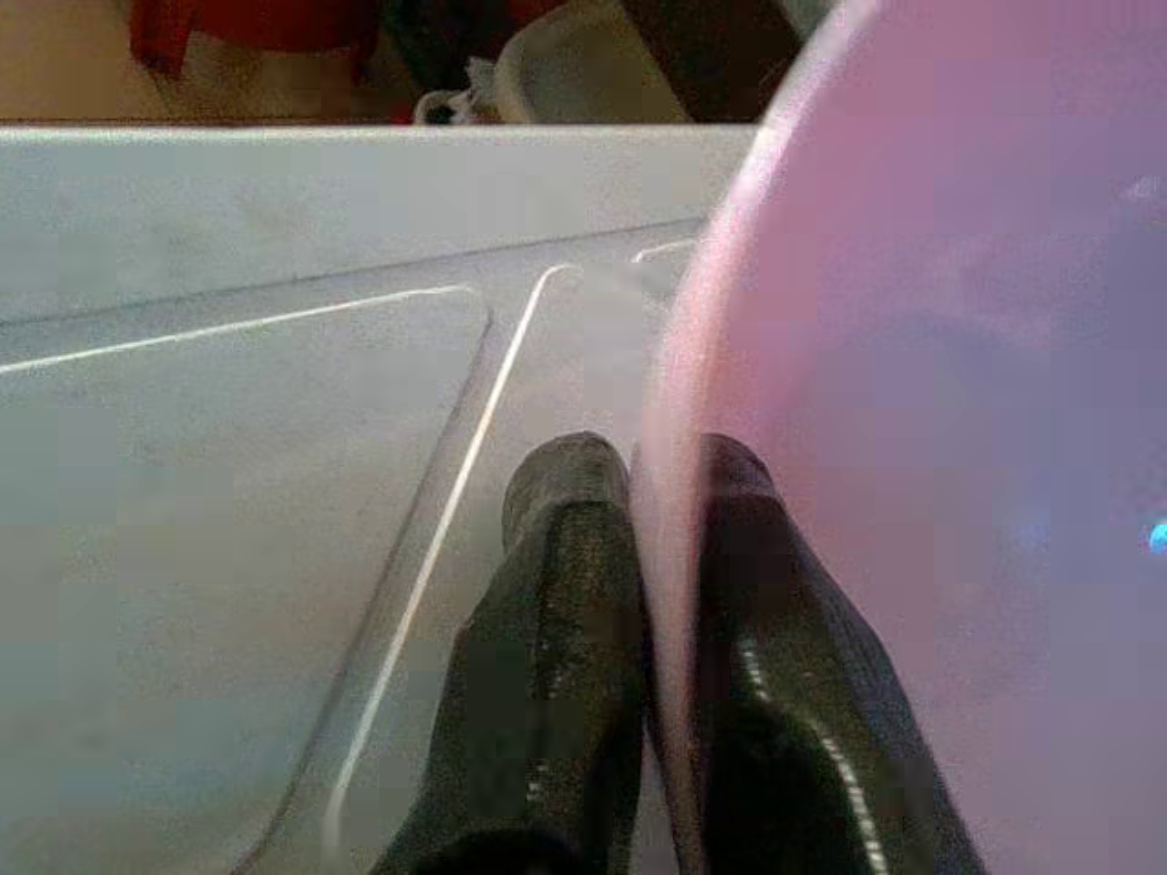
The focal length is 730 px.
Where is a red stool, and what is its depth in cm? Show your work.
Location: (305, 28)
Opposite edges: (132, 39), (376, 39)
Span in pixels = 376 - 132 = 244 px
Physical span ≈ 28.6 cm
Distance from the camera = focal length · physical span / span in pixels = 730 · 28.6 / 244 = 85.6 cm
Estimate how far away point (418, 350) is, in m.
0.11
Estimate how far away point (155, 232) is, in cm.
8.5
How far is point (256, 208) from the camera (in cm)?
9.1
